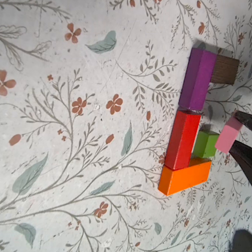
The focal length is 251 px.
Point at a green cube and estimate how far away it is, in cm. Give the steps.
Pixel: (205, 144)
Opposite edges: (202, 158), (208, 130)
Size in the image = sqrt((208 - 202)^2 + (158 - 130)^2) = 29 px
True size ≈ 3.3 cm
Depth = focal length * true size / size in the image = 251 * 3.3 / 29 = 28.6 cm
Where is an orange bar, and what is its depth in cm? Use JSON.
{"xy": [183, 180], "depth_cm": 28.7}
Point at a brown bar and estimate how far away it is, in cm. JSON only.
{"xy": [225, 71], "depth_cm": 28.5}
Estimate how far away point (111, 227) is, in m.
0.247
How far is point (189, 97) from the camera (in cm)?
25.7
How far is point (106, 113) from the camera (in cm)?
20.4
